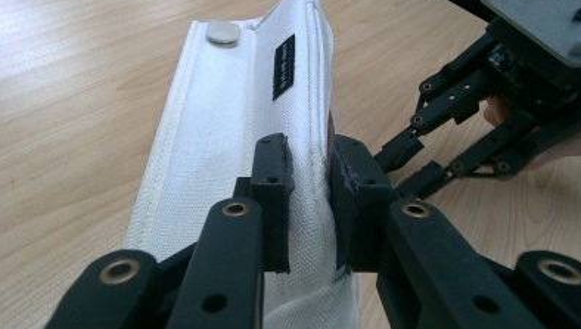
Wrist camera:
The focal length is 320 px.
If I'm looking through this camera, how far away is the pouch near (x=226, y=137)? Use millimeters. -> About 197 millimeters.
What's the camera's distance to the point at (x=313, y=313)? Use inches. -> The point at (x=313, y=313) sits about 3.7 inches away.
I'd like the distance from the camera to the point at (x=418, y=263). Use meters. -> Estimated at 0.061 meters.
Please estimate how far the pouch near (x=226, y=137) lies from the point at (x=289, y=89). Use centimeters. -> Around 6.2 centimeters.
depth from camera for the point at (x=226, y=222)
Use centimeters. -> Roughly 7.2 centimeters from the viewpoint.
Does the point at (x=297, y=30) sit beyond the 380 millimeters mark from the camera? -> Nope
